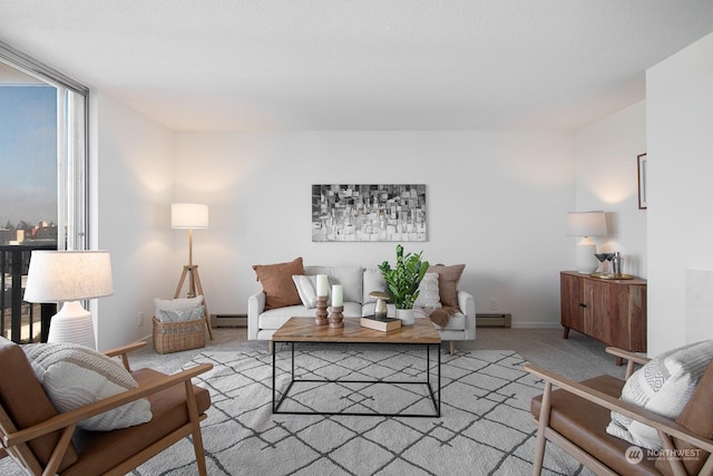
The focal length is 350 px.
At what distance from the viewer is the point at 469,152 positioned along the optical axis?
4.51m

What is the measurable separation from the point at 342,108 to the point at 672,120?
277cm

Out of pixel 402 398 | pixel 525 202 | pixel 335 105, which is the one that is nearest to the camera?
pixel 402 398

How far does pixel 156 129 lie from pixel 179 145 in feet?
1.40

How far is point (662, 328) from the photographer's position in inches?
107

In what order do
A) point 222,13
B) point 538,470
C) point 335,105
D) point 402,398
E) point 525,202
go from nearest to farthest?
point 538,470
point 222,13
point 402,398
point 335,105
point 525,202

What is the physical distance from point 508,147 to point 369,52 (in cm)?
267

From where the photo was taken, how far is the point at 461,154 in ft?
14.8

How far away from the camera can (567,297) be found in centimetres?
393

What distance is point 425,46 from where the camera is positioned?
8.13ft

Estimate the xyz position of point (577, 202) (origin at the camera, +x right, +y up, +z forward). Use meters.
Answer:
(2.79, 0.45, 4.46)

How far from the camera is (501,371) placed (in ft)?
9.88

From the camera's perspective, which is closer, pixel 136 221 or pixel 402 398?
pixel 402 398

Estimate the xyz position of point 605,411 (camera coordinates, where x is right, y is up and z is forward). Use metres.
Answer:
(1.09, -0.76, 1.55)

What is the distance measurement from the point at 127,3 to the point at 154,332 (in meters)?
2.85

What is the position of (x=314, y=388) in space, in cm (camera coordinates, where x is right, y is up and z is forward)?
(-32, -114, 269)

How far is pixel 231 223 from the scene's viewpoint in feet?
14.9

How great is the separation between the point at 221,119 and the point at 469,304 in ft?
11.1

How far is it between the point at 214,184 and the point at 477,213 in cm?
338

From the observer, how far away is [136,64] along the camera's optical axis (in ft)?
9.05

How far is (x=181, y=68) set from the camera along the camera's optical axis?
2830 millimetres

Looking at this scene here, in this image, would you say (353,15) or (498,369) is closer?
(353,15)

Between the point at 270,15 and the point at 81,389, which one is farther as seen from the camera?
the point at 270,15
